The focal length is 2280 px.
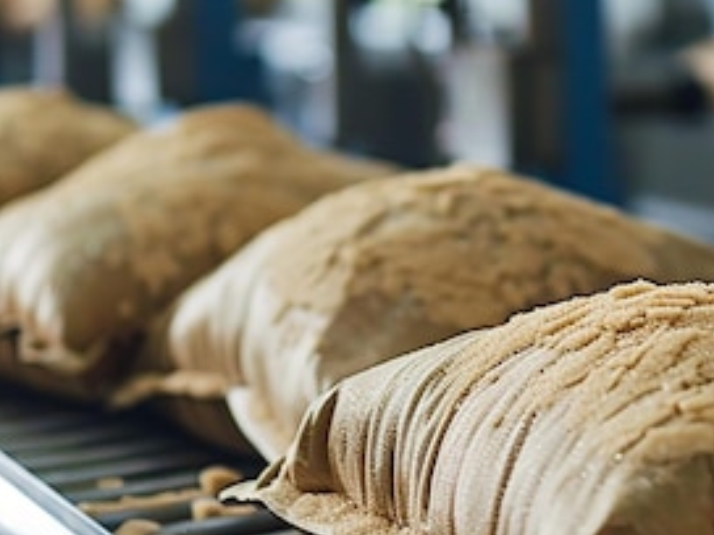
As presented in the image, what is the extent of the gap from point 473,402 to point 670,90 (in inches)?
113

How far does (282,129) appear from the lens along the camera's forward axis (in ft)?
7.90

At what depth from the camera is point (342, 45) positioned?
122 inches

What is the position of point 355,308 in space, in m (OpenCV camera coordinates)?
(0.00, 0.03, 1.66)

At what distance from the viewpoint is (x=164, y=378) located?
1.92m

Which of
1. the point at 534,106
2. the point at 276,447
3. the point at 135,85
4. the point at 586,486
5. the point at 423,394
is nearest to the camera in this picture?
the point at 586,486

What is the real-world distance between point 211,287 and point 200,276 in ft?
0.51

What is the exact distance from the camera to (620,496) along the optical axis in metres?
1.06

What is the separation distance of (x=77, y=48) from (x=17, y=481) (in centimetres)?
237

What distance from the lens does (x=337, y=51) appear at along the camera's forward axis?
3102 millimetres

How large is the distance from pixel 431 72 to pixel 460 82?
1444mm

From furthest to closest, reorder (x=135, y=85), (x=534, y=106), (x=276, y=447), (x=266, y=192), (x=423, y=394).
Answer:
(x=135, y=85), (x=534, y=106), (x=266, y=192), (x=276, y=447), (x=423, y=394)

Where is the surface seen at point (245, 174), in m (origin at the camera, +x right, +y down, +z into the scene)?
(-0.11, -0.09, 2.16)

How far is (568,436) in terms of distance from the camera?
114cm

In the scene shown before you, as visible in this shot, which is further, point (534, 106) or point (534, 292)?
point (534, 106)

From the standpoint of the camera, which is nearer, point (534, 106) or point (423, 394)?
point (423, 394)

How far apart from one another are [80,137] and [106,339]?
0.74 meters

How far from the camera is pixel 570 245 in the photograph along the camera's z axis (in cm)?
174

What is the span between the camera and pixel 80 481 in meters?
1.80

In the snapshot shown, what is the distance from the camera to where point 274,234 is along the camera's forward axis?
1.84 m

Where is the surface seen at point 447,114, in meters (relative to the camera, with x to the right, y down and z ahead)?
(0.11, -0.19, 2.87)

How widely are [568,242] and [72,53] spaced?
234 cm

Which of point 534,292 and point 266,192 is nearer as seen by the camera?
point 534,292
